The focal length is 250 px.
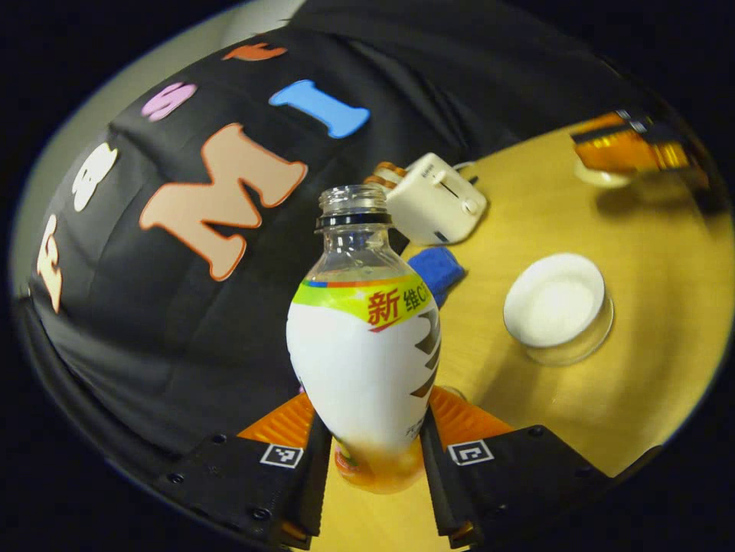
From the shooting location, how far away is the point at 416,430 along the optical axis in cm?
9.1

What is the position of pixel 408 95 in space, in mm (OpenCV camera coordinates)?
(122, -660, 577)

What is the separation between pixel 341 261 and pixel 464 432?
0.303ft

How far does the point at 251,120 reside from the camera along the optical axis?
46.4cm

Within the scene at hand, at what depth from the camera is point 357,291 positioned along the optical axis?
7.8 centimetres

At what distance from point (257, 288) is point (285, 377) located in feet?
0.871

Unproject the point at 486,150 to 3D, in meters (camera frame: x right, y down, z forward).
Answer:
(0.406, -0.497, 0.675)

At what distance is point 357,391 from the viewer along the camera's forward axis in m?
0.077

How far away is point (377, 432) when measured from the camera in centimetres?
8.2

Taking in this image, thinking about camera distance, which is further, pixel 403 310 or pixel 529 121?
pixel 529 121

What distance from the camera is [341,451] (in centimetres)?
9.5

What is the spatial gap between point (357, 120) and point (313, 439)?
29.97 inches

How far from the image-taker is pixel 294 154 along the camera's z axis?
1.715ft

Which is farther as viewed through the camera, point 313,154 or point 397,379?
point 313,154

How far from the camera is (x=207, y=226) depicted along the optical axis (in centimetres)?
46.2

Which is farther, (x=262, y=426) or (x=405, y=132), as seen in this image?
(x=405, y=132)

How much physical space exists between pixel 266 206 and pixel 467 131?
69.3 cm

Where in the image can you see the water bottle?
(365, 345)
